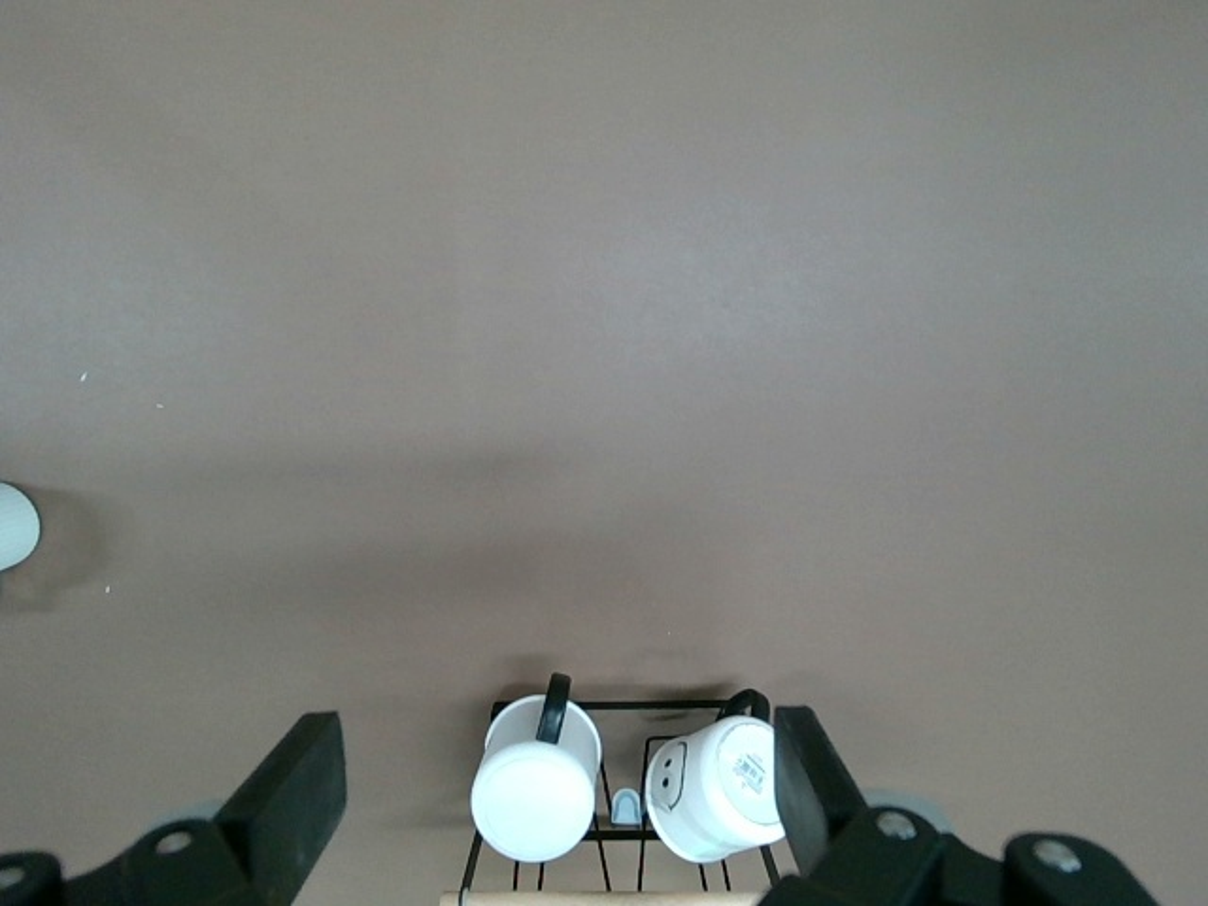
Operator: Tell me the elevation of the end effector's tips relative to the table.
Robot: ~464 mm
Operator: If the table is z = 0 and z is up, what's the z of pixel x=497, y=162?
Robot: ~0 mm
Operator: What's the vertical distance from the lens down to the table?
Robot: ~617 mm
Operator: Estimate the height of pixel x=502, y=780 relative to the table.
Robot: ~154 mm
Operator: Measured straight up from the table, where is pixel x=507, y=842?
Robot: ~161 mm
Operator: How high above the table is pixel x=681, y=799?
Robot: ~135 mm
